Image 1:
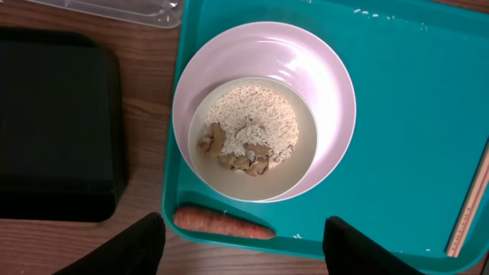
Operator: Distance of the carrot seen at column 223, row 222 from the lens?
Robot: 11.3 inches
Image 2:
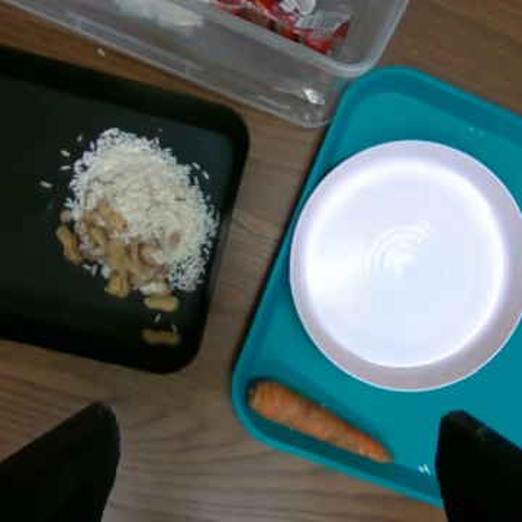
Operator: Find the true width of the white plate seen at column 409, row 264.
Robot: 7.3 inches
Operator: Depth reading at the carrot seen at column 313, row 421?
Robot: 13.5 inches
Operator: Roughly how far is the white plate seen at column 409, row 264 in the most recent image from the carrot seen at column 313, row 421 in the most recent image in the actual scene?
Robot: 5.5 inches
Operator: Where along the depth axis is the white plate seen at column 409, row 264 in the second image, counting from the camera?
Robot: 14.5 inches
